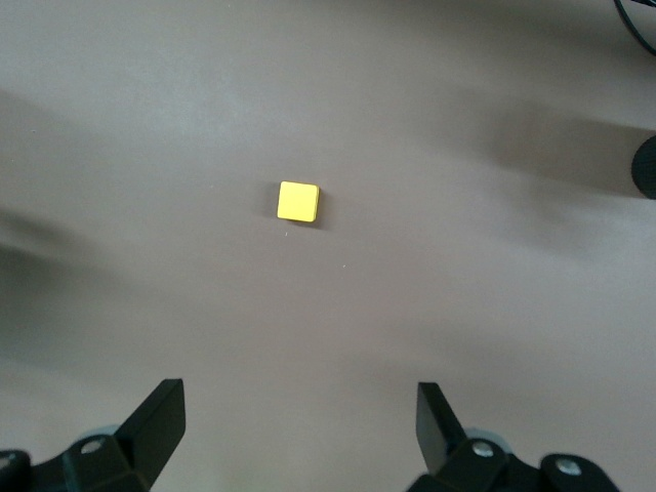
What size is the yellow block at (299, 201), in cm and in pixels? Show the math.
Real span ~ 5.3 cm
Opposite edges: (278, 199), (317, 204)
Span in the image = sqrt((317 - 278)**2 + (204 - 199)**2) = 39 px
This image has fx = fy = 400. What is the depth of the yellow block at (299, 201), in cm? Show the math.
Depth = focal length * real span / span in the image = 400 * 5.3 / 39 = 54.4 cm
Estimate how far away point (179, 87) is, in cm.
57.1
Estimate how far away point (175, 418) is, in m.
0.15
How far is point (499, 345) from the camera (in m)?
0.60
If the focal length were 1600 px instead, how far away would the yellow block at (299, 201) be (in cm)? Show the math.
Depth = focal length * real span / span in the image = 1600 * 5.3 / 39 = 217.4 cm
